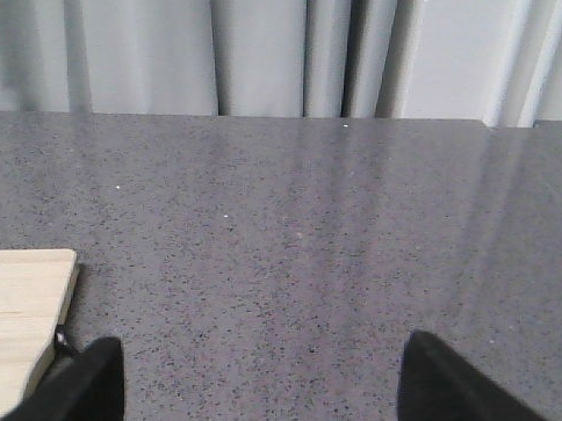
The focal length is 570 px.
1. I want the one farther from the camera, point (x=57, y=418) or point (x=512, y=74).
Point (x=512, y=74)
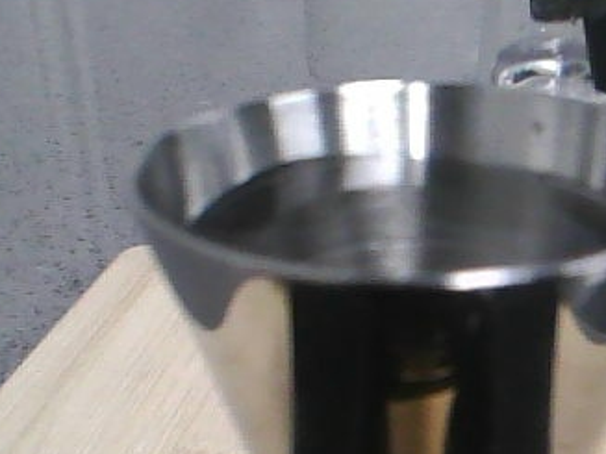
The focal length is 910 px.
2. I want the one farther from the camera, point (x=102, y=408) or point (x=588, y=108).
Point (x=102, y=408)
